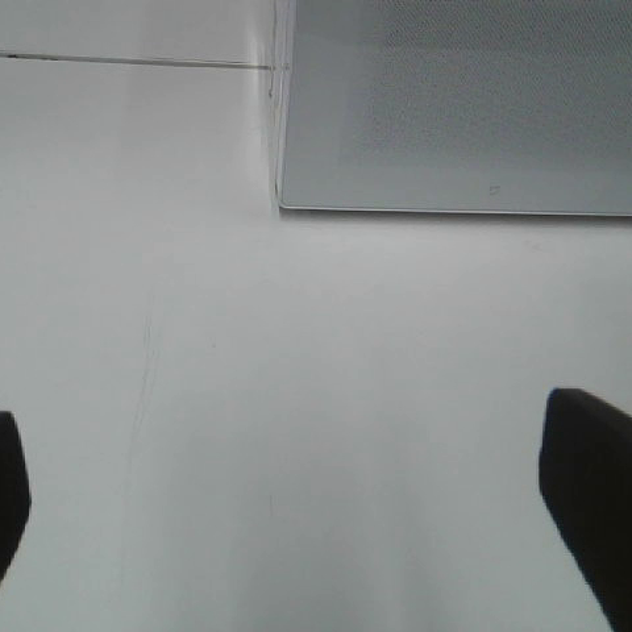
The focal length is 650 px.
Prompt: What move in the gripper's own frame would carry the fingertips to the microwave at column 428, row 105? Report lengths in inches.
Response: right: 4.3 inches, up: 1.1 inches and forward: 15.4 inches

